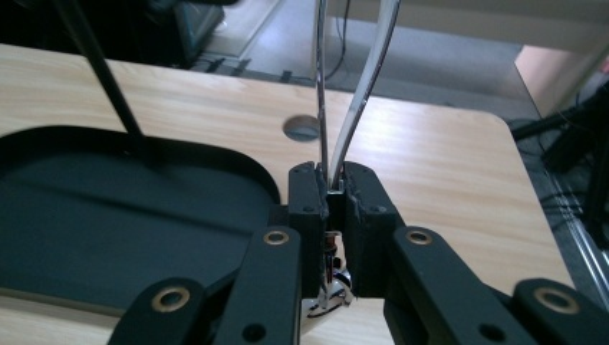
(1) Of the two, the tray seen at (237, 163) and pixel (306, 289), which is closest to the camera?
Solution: Pixel (306, 289) is nearer.
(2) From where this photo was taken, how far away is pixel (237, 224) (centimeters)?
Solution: Roughly 27.4cm.
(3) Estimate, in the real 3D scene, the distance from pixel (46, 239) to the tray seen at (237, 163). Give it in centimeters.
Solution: It comes to 16.9cm.
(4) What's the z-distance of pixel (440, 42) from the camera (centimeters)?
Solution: I'd say 199.5cm.
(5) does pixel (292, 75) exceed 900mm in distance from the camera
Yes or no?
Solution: Yes.
